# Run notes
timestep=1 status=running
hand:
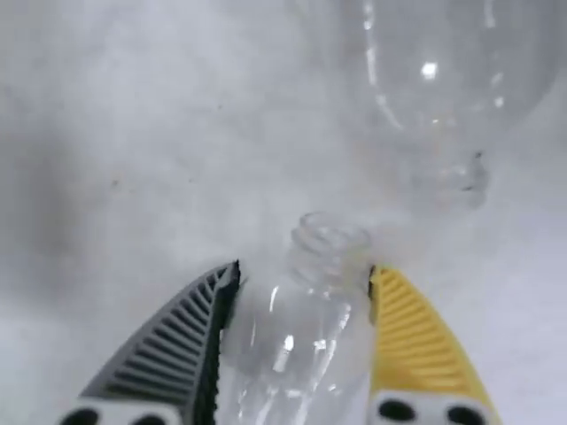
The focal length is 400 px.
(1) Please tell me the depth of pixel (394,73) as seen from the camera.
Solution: Roughly 10.6 cm.
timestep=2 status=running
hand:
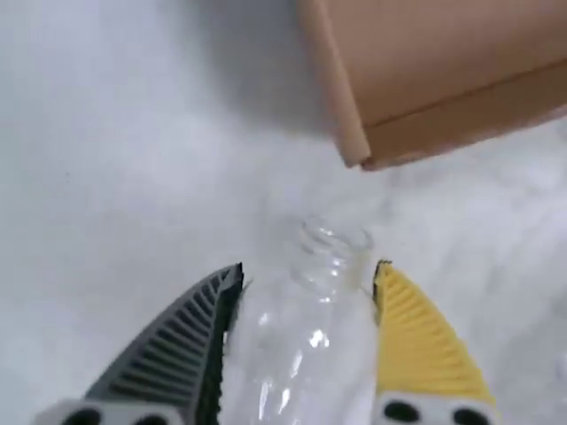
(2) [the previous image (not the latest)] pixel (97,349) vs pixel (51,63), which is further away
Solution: That would be pixel (97,349).
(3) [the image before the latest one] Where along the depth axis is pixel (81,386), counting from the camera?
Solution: 15.2 cm, roughly.
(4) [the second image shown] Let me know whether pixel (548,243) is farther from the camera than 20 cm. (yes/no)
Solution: no
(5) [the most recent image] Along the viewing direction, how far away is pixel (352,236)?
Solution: It's roughly 15.0 cm from the lens.
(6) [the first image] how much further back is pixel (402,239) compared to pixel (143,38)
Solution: The gap is 2.5 cm.
